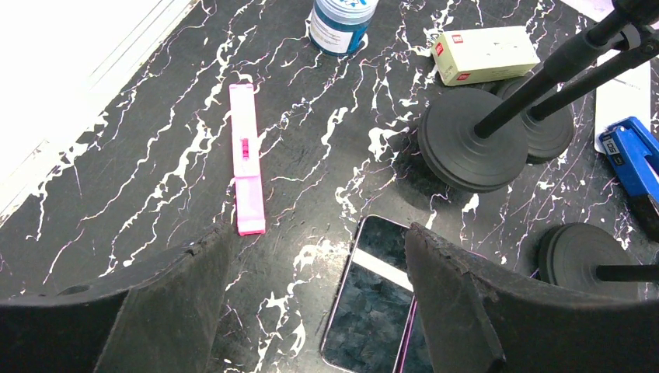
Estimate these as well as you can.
With image x growing to the right, if the target is the blue stapler and the gripper is at the phone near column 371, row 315, is the error (target x minus gripper x) positive or negative?
A: positive
B: negative
A
Measuring horizontal pixel position from the image's left edge, is the blue stapler farther from that edge than the phone?
A: yes
B: no
A
Reading the image line by line, starting at the top like a page of text, which of the blue stapler or the phone comes later?
A: the blue stapler
B: the phone
B
